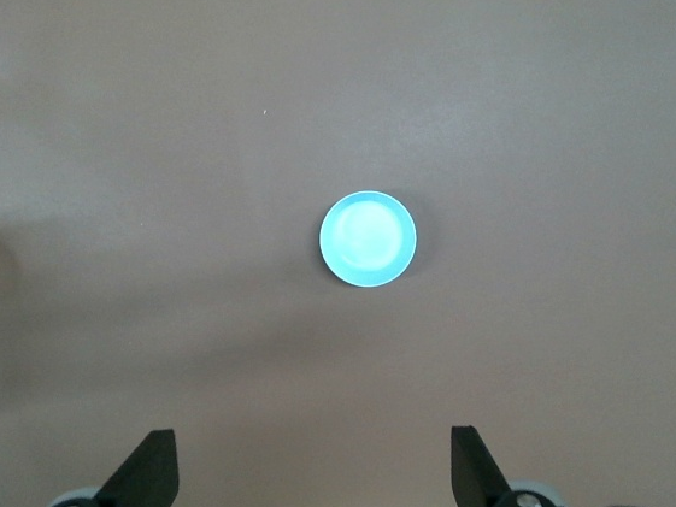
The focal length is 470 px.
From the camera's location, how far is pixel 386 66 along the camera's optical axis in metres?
0.598

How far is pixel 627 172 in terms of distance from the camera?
1.974 feet

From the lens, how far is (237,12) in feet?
1.960

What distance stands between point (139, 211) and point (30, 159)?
16.1 cm

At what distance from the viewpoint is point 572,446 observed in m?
0.653

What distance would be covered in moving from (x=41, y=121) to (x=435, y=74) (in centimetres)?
52.2

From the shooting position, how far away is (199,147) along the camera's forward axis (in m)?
0.622

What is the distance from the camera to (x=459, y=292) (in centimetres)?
63.2

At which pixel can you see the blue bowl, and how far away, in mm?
(368,237), 627 mm

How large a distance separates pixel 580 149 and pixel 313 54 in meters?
0.365

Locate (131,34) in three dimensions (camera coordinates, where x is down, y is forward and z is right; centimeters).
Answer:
(-28.2, 60.6, -26.5)

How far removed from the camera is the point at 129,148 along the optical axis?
626mm

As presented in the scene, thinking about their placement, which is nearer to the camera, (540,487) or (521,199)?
(521,199)

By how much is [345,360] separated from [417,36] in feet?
1.438

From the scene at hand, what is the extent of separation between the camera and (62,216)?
642 mm

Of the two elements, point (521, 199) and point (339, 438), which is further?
point (339, 438)

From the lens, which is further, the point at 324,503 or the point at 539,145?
the point at 324,503

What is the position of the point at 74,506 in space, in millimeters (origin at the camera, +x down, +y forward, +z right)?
(58, 105, -60)
